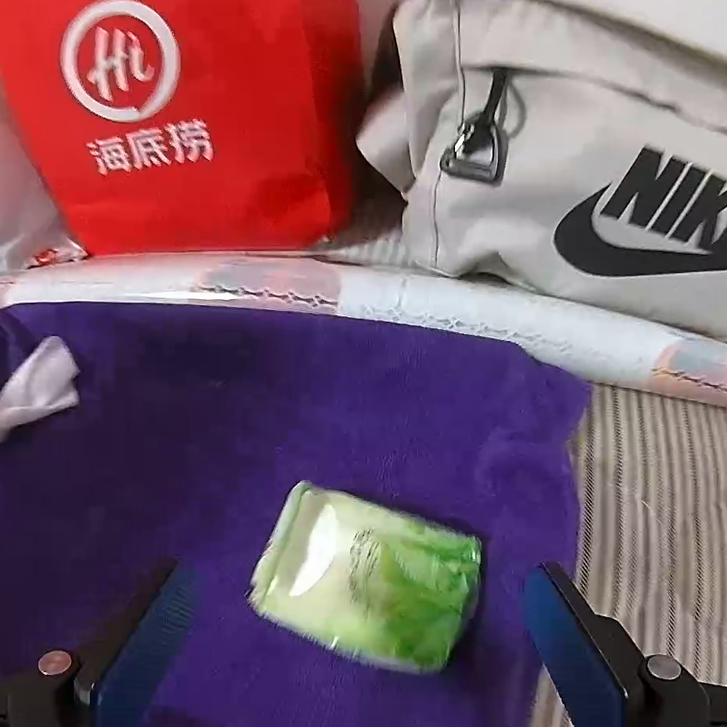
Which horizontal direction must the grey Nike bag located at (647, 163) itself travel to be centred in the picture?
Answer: Left
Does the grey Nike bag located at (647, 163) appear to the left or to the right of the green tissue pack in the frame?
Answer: Right
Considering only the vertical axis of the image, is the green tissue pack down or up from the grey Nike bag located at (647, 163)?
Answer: Down
